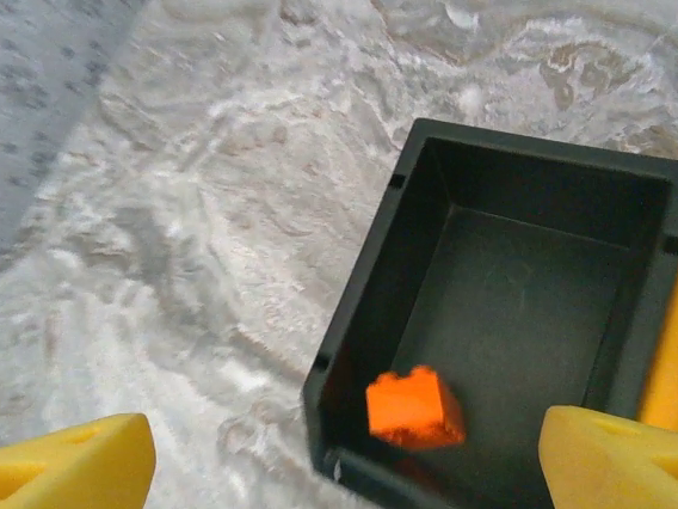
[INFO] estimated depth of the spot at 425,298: 27.2 centimetres
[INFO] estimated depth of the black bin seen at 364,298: 21.0 centimetres
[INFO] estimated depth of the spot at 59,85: 48.5 centimetres
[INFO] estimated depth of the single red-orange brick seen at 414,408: 19.5 centimetres
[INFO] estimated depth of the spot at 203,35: 42.9 centimetres
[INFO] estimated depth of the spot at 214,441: 29.7 centimetres
